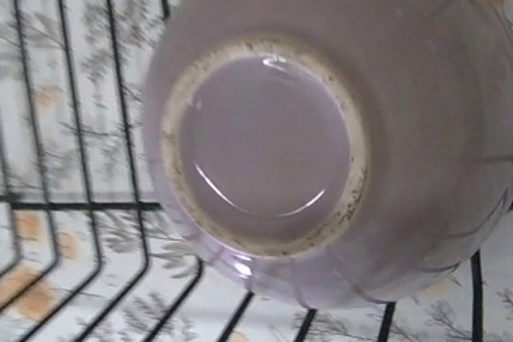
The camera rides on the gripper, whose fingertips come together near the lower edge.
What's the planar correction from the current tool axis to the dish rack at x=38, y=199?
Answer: left: 0.102 m, down: 0.080 m
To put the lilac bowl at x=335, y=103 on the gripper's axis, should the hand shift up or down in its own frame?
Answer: up
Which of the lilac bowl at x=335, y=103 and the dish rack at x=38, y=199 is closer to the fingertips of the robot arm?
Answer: lilac bowl
